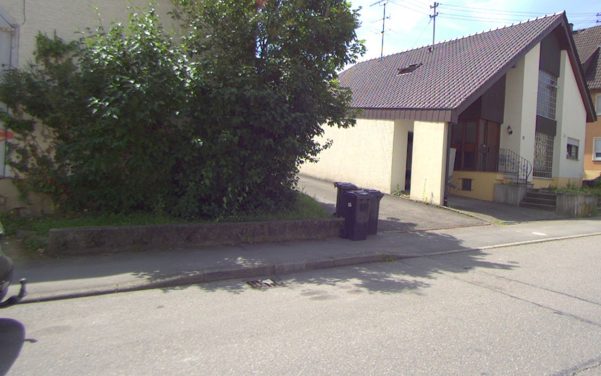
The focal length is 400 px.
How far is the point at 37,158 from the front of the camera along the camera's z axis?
25.1ft

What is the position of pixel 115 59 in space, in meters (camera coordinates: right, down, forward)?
(-2.87, -1.92, 6.36)

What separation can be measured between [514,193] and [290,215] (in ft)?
33.6

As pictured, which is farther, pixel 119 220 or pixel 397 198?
pixel 397 198

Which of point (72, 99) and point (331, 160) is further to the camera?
point (331, 160)

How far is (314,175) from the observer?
1961 cm

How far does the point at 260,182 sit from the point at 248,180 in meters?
0.29

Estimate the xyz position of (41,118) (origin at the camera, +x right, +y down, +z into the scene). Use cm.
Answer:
(-459, -120, 743)

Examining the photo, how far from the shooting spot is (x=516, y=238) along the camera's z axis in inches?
347

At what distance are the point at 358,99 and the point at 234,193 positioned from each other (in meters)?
10.9

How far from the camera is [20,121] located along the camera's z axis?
7.25m

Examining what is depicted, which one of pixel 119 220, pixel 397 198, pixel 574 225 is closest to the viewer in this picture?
pixel 119 220

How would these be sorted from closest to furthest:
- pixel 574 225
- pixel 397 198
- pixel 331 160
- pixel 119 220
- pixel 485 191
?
pixel 119 220, pixel 574 225, pixel 397 198, pixel 485 191, pixel 331 160

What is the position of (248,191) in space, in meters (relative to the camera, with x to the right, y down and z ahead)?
(-1.03, 0.06, 8.17)

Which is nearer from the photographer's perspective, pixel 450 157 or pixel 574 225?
pixel 574 225

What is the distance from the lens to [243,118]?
7.18 meters

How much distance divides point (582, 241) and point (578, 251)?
138 cm

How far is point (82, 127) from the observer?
787 cm

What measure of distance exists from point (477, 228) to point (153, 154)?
24.2 ft

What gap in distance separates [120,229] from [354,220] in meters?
4.09

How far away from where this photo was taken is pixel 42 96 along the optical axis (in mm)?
6229

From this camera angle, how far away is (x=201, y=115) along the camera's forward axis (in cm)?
701

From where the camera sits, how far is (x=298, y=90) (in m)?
7.97
